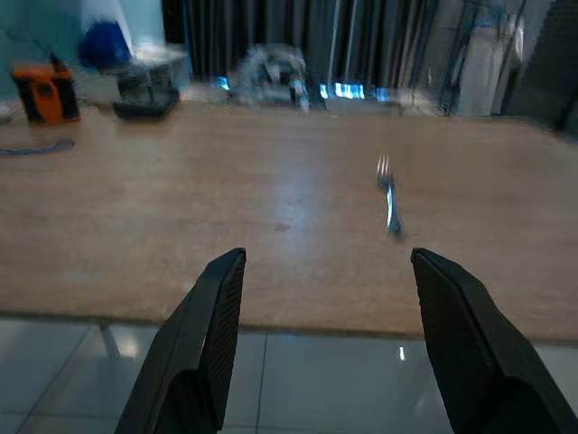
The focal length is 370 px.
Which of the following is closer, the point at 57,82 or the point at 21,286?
the point at 21,286

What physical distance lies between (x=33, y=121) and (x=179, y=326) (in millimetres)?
715

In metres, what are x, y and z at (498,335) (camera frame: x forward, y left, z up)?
(0.071, -0.041, -0.024)

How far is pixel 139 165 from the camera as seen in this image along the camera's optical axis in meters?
0.484

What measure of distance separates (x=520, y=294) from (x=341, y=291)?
14.3 centimetres

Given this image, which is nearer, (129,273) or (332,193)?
(129,273)

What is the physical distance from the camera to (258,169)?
0.491 m

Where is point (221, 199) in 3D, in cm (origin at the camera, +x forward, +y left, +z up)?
(40.6, 7.6, 1.4)

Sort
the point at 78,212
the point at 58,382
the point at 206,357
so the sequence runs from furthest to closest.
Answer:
the point at 58,382
the point at 78,212
the point at 206,357

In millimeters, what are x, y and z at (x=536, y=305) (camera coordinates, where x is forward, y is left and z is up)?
(278, -188, -71)

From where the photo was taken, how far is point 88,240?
12.74 inches

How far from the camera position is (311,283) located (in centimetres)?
28.6

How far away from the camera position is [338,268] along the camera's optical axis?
30.4cm

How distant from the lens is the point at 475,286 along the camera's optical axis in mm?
84

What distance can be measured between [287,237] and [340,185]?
5.41 inches

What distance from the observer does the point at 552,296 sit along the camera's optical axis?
0.288m

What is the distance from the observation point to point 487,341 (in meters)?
0.070

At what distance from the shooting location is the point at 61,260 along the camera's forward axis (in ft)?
0.977

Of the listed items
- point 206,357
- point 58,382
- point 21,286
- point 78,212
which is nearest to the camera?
point 206,357

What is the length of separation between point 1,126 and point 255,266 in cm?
56.8

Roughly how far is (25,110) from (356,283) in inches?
25.15

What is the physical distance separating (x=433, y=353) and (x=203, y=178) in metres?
0.397

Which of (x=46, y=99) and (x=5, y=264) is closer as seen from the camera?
(x=5, y=264)
